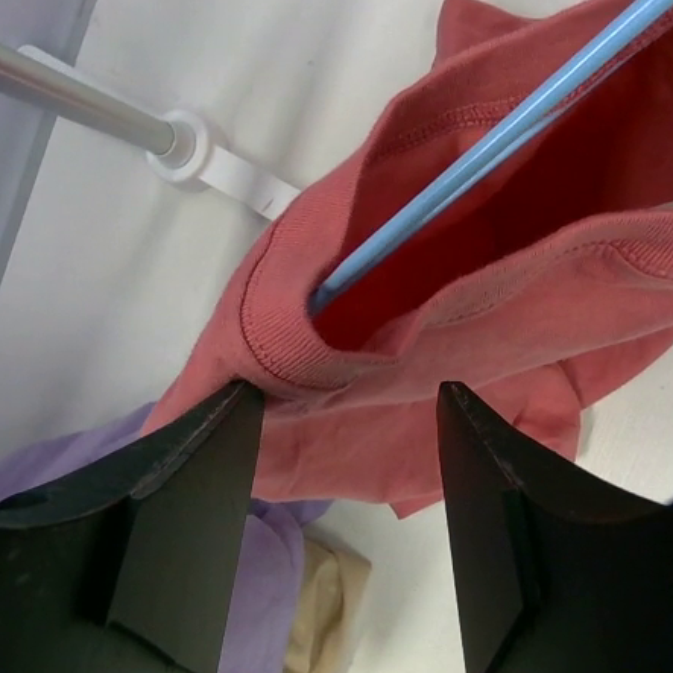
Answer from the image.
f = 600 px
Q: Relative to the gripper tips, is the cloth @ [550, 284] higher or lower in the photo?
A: Higher.
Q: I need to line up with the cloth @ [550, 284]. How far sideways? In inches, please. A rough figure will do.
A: Right 2 inches.
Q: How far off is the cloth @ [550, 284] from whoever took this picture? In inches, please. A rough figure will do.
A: 6 inches.
